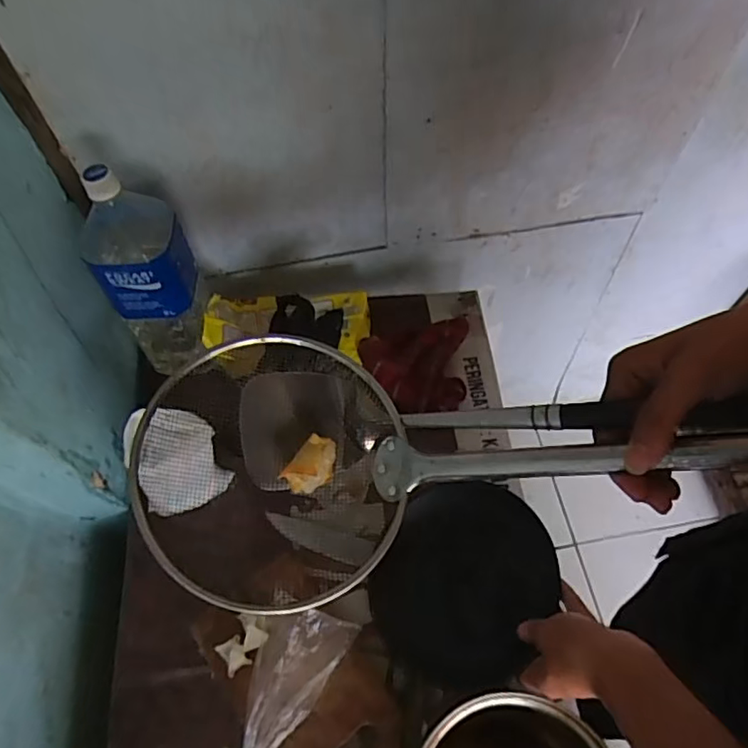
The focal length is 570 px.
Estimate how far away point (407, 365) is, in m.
0.739
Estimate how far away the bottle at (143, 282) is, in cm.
67.8
